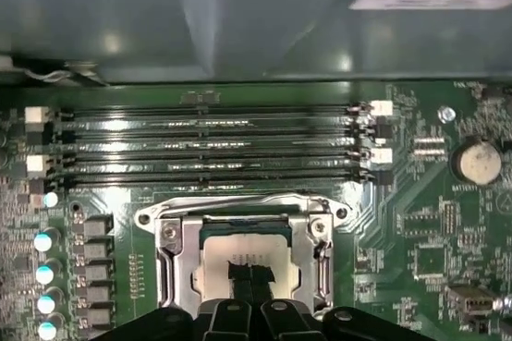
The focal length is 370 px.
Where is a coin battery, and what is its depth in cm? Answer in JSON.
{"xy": [475, 162], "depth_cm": 17.4}
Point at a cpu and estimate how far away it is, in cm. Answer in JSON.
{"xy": [242, 251], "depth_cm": 16.9}
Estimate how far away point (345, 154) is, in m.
0.175
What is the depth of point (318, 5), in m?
0.070
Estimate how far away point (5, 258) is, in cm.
17.4
